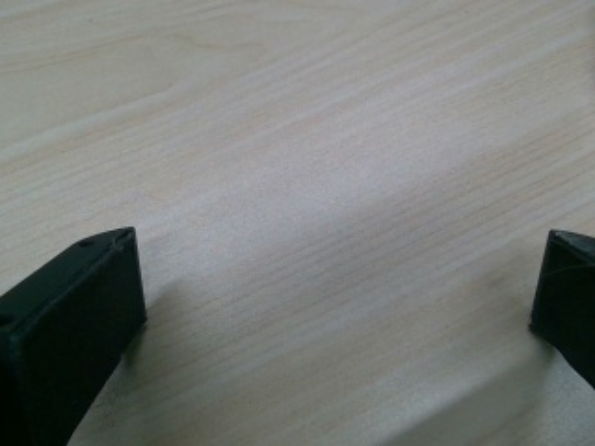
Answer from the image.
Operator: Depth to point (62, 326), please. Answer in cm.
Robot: About 6.2 cm.
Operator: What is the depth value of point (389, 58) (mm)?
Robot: About 135 mm.
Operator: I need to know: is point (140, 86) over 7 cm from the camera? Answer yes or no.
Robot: Yes.
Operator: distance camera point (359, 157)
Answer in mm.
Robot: About 117 mm.
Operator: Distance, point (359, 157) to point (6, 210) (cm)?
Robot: About 10.0 cm.
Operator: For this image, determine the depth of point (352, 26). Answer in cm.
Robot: About 14.2 cm.
